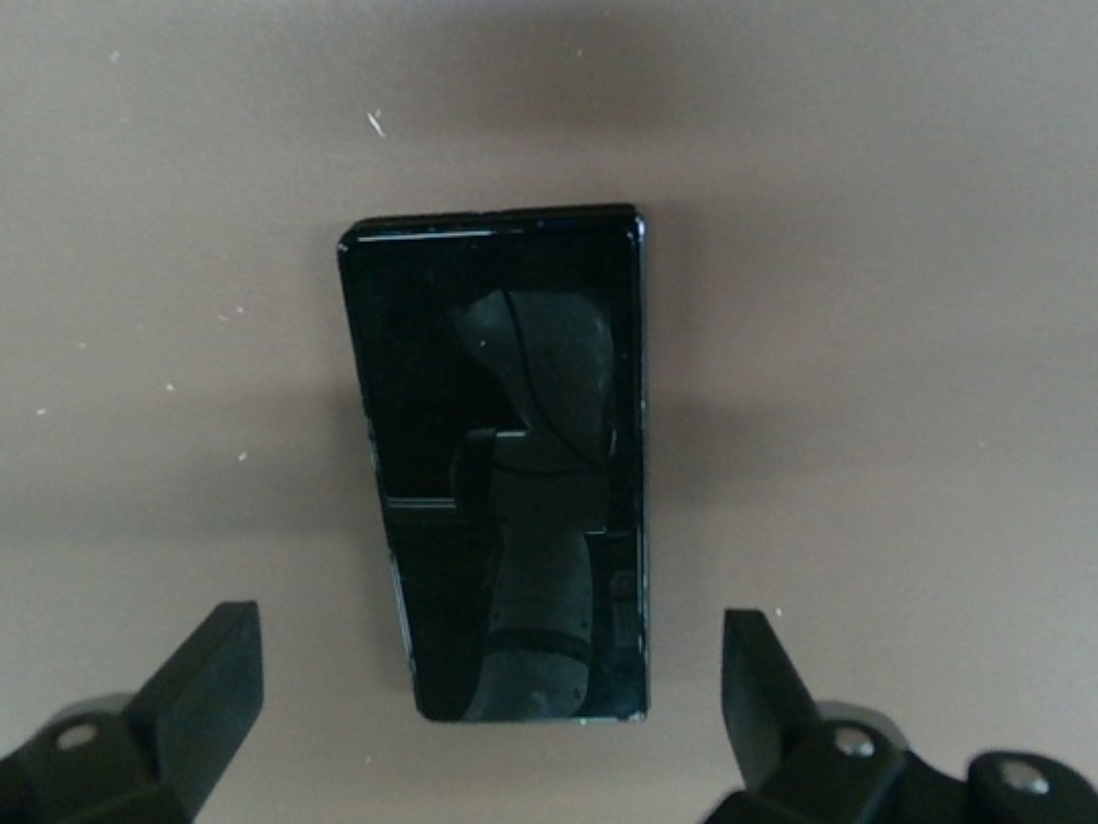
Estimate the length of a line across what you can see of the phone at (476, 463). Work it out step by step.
True span ≈ 7.0 cm
Edges: (374, 465), (644, 462)
Span in pixels = √((644 - 374)² + (465 - 462)²) = 270 px
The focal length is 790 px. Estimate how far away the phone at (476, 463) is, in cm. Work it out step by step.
Distance = focal length × true span / span in pixels = 790 × 7.0 / 270 = 20.5 cm
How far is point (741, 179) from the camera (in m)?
0.183
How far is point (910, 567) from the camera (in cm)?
23.0
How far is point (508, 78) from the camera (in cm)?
17.4
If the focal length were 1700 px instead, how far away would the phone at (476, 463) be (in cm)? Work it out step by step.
Distance = focal length × true span / span in pixels = 1700 × 7.0 / 270 = 44.1 cm
